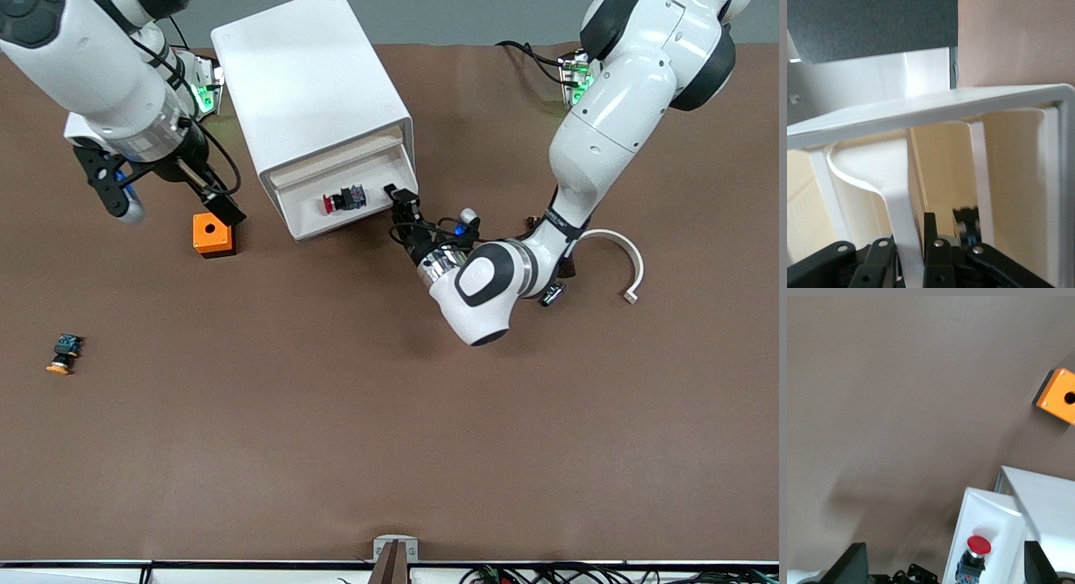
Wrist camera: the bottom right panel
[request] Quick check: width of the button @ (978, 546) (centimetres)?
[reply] 3.6 cm
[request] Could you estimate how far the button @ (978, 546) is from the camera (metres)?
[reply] 0.390 m
